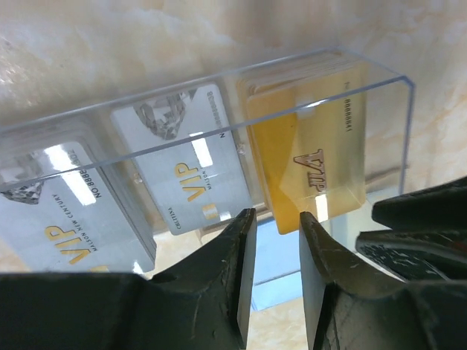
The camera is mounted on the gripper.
In the photo, the white card at (192, 174) is found to the left of the gripper.
The forward offset of the white card at (192, 174) from the gripper's fingertips along the gripper's axis is 3.8 centimetres.
